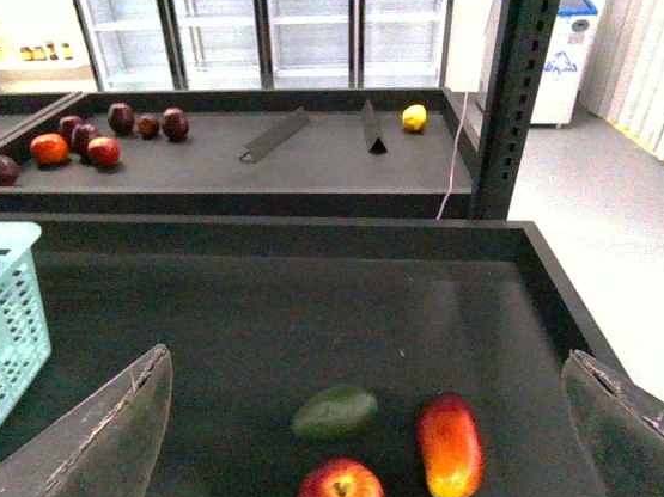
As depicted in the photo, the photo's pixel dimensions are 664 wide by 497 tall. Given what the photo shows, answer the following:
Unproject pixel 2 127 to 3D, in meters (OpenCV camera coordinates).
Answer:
(-1.042, -0.385, 1.494)

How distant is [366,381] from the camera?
59.9cm

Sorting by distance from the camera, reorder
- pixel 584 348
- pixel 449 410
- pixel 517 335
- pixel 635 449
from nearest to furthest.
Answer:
1. pixel 635 449
2. pixel 449 410
3. pixel 584 348
4. pixel 517 335

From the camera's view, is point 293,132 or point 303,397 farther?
point 293,132

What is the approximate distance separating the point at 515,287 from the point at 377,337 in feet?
0.852

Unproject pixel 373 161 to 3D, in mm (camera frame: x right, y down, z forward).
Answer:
(104, -215, 1193)

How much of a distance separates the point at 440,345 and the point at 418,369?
5.9cm

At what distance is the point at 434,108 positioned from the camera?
4.881 ft

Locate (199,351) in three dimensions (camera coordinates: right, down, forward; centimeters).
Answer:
(-18.1, 14.2, 64.5)

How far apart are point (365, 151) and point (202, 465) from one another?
924mm

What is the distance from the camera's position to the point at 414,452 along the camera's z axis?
0.513 meters

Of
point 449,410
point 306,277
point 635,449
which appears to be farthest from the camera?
point 306,277

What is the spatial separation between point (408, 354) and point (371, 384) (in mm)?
76

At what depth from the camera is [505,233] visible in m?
0.800

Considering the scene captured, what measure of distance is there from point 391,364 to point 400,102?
1069 millimetres

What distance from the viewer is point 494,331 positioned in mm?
683

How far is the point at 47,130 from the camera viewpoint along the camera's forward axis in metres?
1.337

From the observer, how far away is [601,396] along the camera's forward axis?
0.087 metres

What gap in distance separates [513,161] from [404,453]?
0.487 meters

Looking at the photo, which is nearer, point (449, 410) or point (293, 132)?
point (449, 410)

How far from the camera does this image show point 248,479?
48.9 cm

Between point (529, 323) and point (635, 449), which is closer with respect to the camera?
point (635, 449)

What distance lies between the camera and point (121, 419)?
7.7 cm
